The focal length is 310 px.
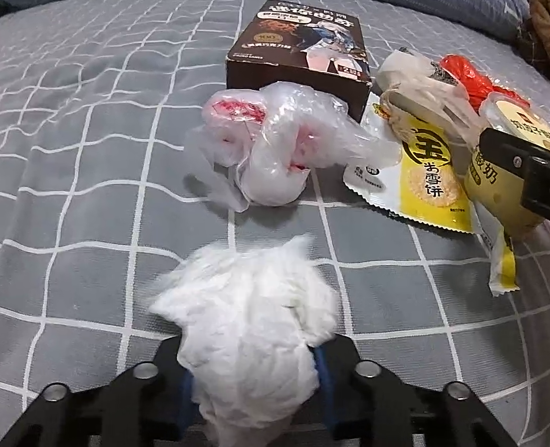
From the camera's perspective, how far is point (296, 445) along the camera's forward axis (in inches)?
3.59

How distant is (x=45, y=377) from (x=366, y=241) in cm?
16.3

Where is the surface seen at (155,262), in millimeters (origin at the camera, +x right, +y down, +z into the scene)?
(-51, 16, 125)

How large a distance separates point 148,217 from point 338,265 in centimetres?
9.2

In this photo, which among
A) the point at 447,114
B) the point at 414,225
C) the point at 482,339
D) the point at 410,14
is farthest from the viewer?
the point at 410,14

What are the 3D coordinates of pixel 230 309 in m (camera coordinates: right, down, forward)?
(-0.014, 0.027, 0.094)

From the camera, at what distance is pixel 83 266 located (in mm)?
118

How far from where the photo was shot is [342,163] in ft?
0.48

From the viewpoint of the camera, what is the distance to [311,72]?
6.44 inches

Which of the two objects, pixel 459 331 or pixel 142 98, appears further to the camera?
pixel 142 98

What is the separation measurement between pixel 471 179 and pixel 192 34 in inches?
12.01

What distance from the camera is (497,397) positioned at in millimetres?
101

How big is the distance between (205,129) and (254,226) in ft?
0.17

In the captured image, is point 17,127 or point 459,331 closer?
point 459,331

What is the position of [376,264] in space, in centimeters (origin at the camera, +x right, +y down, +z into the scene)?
(4.9, 1.9, 14.3)

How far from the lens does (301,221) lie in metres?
0.16

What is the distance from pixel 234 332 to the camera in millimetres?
87

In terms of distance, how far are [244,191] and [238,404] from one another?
9.2cm

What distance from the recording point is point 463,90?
0.20 m

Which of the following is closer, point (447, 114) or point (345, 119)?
point (345, 119)

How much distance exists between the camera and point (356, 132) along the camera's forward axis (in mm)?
142

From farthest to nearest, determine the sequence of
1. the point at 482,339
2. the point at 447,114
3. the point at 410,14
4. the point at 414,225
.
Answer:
the point at 410,14 > the point at 447,114 > the point at 414,225 > the point at 482,339

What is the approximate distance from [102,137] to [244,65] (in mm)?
97
